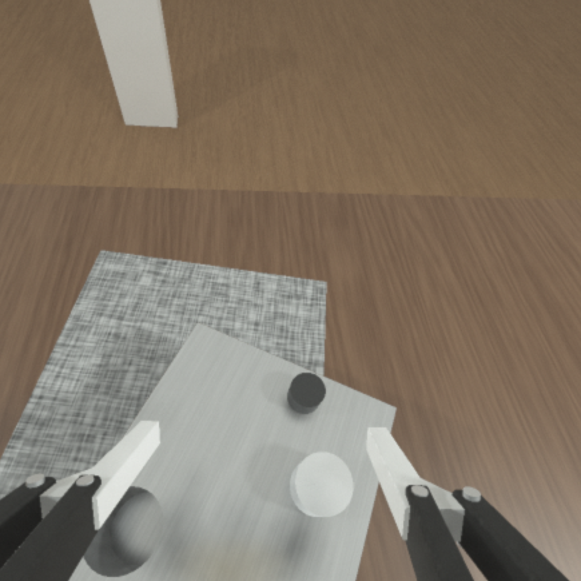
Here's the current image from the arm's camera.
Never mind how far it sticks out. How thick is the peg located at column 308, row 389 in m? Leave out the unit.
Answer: 0.025
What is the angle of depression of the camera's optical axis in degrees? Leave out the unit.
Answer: 54
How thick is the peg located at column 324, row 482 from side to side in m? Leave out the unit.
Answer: 0.034
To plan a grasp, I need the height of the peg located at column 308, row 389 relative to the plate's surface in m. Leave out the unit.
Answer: 0.017
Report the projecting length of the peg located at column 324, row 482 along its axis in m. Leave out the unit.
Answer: 0.025
